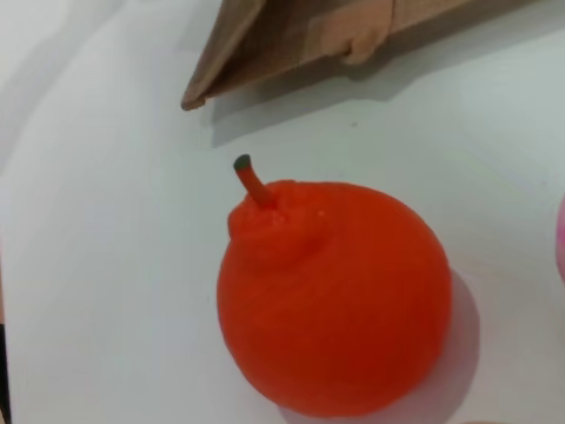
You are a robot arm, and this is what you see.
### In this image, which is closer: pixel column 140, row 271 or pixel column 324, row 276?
Pixel column 324, row 276

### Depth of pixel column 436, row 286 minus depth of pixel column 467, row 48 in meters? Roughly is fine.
Approx. -0.08 metres

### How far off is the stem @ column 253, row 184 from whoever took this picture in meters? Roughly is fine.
Approx. 0.22 metres

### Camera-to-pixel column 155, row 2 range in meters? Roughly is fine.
Approx. 0.46 metres

